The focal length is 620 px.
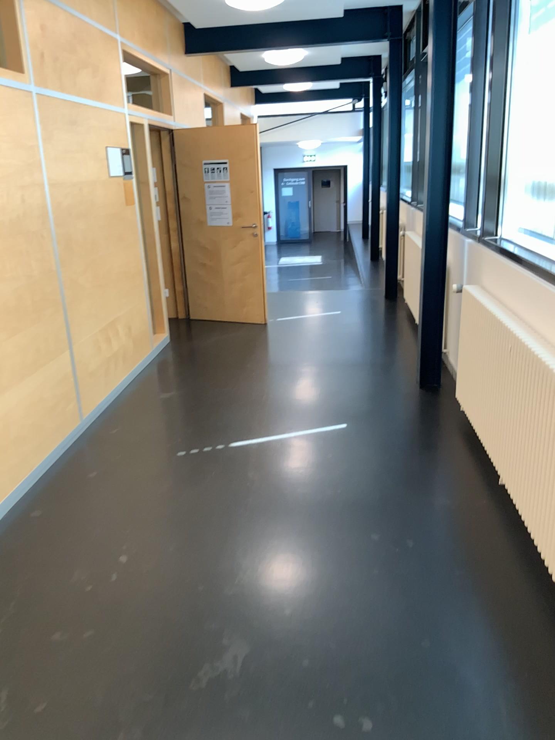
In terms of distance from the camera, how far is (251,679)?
201cm

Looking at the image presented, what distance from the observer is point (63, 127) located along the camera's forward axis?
12.4ft

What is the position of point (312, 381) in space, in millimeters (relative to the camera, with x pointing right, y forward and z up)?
(273, 4703, -150)

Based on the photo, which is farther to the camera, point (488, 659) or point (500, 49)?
point (500, 49)

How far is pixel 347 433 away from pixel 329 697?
1.99 m

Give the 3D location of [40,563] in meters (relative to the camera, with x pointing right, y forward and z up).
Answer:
(-1.01, 2.66, -0.87)

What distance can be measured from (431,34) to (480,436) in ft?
8.32

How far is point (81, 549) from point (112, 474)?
71 cm

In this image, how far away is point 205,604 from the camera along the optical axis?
7.80 ft

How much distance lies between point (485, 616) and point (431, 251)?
8.59 ft

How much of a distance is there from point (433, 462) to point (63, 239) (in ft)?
8.32

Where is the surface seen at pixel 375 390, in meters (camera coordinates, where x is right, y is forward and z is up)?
(0.72, 4.47, -0.21)

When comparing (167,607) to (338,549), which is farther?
(338,549)

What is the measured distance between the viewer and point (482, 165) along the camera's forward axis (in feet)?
13.9

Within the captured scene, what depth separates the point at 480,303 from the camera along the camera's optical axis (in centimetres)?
347

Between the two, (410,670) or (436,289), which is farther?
(436,289)

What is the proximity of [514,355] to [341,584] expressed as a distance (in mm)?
1248

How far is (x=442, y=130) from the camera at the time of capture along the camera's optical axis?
4016 millimetres

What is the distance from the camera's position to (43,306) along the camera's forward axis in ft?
11.4

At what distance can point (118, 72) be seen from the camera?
4.80 metres

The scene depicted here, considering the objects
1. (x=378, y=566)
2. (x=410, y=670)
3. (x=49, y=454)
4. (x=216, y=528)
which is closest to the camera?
(x=410, y=670)

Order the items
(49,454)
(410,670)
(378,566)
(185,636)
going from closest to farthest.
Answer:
1. (410,670)
2. (185,636)
3. (378,566)
4. (49,454)

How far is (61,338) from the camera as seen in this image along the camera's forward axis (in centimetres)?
371
